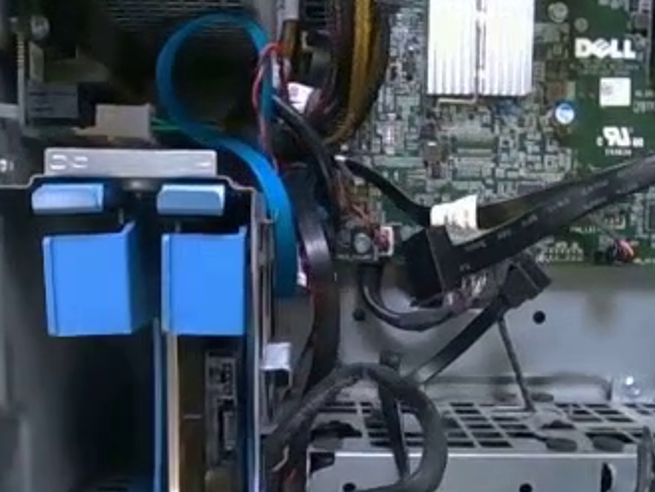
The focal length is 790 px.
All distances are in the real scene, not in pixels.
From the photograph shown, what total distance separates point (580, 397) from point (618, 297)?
4.8 centimetres

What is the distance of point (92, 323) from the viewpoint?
203 mm

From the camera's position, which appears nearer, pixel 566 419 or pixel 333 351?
pixel 333 351

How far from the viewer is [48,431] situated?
0.248m

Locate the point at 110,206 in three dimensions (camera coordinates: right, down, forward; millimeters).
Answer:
(-57, -10, 207)

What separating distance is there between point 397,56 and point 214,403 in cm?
18.7

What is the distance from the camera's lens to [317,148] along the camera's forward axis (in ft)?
0.859

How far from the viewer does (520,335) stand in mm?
354

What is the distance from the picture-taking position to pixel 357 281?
1.127 feet

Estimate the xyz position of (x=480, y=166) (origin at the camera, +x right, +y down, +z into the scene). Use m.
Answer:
(0.065, -0.033, 0.340)

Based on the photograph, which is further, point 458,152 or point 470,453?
point 458,152

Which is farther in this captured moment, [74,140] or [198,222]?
[74,140]

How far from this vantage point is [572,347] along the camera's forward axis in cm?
35.5

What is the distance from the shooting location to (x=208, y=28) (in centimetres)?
26.4

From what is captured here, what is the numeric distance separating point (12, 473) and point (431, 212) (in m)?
0.192

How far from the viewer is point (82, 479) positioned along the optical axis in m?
0.282

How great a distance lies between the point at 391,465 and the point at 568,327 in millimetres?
132
